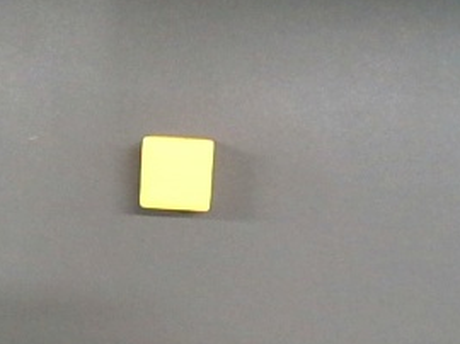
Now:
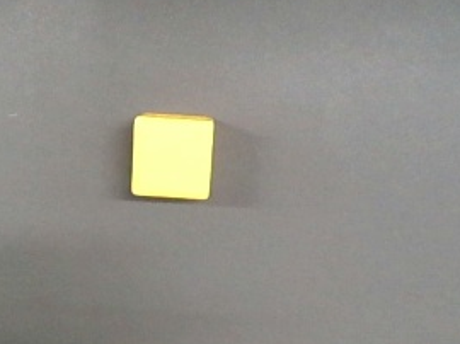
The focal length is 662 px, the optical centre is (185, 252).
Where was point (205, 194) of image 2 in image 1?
[206, 208]
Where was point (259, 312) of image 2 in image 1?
[257, 318]
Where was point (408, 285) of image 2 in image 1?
[394, 292]
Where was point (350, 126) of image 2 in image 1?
[337, 147]
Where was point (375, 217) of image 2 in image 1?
[362, 229]
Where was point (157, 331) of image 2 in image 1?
[163, 336]
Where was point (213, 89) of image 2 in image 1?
[214, 114]
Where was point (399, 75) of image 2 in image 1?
[381, 101]
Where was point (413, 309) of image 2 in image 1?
[399, 315]
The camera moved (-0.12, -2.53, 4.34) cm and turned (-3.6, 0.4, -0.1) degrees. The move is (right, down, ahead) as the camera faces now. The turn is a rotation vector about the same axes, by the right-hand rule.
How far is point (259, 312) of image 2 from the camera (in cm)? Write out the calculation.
Match in image 1: (257, 318)
Lens distortion: small
Corrected for the turn = (257, 318) rotated by (3.6, -0.4, 0.1) degrees = (252, 276)
Parallax in y = 276 - 312 = -36 px
Pixels from centre = 276 - 252 = 24 px
Depth = (focal length × move down - pixels from centre × move ahead) / parallax = (662 × (-2.53) - 24 × 4.34) / (-36) = (-1674.86 - 104.16) / (-36) = -1779.02 / (-36) = 49.4 cm
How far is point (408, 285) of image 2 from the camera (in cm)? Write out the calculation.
Match in image 1: (394, 292)
Lens distortion: small
Corrected for the turn = (394, 292) rotated by (3.6, -0.4, 0.1) degrees = (389, 251)
Parallax in y = 251 - 285 = -34 px
Pixels from centre = 251 - 252 = -1 px
Depth = (focal length × move down - pixels from centre × move ahead) / parallax = (662 × (-2.53) - (-1) × 4.34) / (-34) = (-1674.86 - (-4.34)) / (-34) = -1670.52 / (-34) = 49.1 cm
